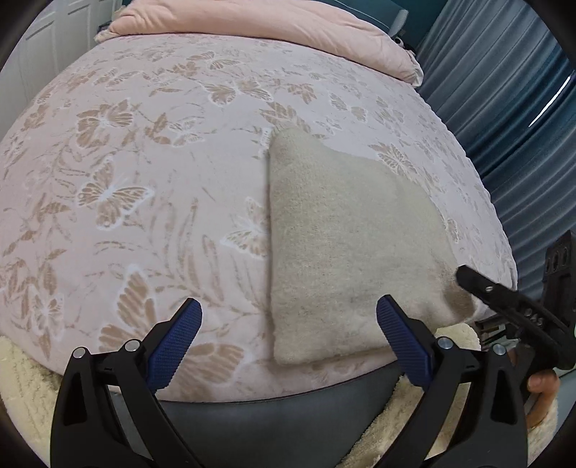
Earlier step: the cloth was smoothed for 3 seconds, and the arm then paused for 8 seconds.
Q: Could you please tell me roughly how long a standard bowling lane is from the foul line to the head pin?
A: It is 60 feet long, or about 18.3 metres.
Q: What's the difference between how far the spot at pixel x=473, y=265 is and how far the bed at pixel x=180, y=180 is from the camera in cm?
A: approximately 13.6 cm
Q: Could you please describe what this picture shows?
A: A folded greyish-beige piece of fabric lies on a pale, floral-patterned surface like a bed, with black gripper fingers at the lower edge, a person's hand holding a black device at the right, and blue-grey curtains behind.
Q: how far apart the bed at pixel x=180, y=180 and the spot at pixel x=139, y=319
Answer in cm.
A: approximately 16.9 cm
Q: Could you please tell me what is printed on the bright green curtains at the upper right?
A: The curtains at the upper right are actually blue-grey and look plain.
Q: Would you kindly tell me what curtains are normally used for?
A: They are normally used to cover windows for privacy and to block light.
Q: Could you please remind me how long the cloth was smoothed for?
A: 3 seconds
